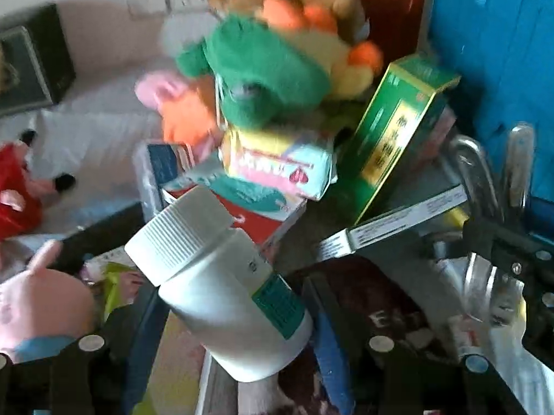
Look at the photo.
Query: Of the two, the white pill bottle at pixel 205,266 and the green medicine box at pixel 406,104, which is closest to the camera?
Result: the white pill bottle
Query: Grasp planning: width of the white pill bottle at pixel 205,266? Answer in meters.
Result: 0.031 m
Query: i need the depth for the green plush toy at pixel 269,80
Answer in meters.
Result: 0.244 m
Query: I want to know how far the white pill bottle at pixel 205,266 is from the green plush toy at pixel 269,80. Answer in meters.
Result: 0.190 m
